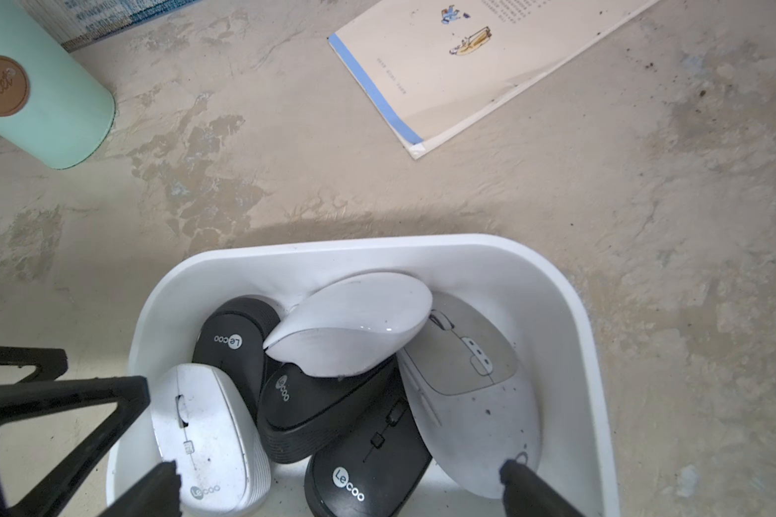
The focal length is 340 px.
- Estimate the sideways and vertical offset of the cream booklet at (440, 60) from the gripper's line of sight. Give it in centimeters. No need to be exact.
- Right 8 centimeters and up 13 centimeters
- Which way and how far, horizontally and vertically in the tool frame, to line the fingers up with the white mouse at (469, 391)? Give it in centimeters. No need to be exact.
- Right 6 centimeters and down 3 centimeters
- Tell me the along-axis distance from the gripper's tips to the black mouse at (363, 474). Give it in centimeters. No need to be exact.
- ~6 centimeters
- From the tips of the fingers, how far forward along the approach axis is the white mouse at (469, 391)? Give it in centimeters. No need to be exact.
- ~7 centimeters
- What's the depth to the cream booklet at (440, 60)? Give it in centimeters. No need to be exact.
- ~29 centimeters
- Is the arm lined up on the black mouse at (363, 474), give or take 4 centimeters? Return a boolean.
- False
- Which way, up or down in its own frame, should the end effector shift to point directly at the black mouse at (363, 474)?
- Down
